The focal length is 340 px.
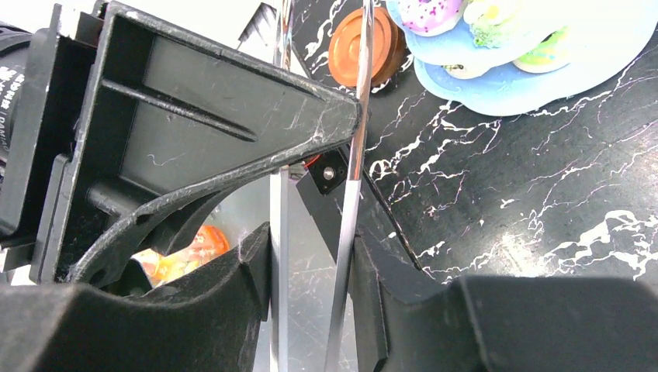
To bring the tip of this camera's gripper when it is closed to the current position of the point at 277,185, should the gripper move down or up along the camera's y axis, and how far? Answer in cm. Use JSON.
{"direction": "up", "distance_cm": 1.9}

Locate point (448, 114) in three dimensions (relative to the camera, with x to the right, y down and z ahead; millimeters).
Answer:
(149, -94, 421)

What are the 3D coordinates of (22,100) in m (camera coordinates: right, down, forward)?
(-0.098, -0.028, 0.106)

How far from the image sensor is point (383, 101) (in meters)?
0.48

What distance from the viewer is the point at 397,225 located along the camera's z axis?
1.517 ft

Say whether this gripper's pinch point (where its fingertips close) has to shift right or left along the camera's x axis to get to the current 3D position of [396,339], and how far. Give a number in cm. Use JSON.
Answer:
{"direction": "right", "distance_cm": 1.8}

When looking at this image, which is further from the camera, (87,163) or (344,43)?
(344,43)

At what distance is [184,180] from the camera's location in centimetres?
11.7

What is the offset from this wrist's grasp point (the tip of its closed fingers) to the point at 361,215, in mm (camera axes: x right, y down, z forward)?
(56, 21, 354)

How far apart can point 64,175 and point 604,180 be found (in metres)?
0.41

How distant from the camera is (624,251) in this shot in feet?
1.01

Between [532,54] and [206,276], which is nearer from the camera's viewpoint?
[206,276]

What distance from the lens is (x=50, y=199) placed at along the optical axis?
11.0 centimetres

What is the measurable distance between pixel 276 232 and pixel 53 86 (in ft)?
0.28

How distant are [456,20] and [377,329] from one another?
0.32 meters

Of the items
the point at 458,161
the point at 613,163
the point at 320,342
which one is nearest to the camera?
the point at 613,163

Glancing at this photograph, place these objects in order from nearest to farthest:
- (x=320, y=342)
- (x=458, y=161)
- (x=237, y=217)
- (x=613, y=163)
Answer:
(x=613, y=163)
(x=458, y=161)
(x=320, y=342)
(x=237, y=217)

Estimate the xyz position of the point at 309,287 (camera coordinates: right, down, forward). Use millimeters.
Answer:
(-34, 166, 567)

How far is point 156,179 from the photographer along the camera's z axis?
0.391 ft

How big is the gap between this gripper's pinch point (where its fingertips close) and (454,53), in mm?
252

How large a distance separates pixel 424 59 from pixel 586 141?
180 millimetres

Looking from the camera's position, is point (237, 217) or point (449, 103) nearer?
point (449, 103)

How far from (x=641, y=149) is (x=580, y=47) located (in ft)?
0.36

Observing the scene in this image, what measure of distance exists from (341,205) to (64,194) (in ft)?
1.41

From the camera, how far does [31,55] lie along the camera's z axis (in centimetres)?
10.4

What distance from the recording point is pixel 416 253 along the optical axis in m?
0.44

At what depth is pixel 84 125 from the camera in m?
0.10
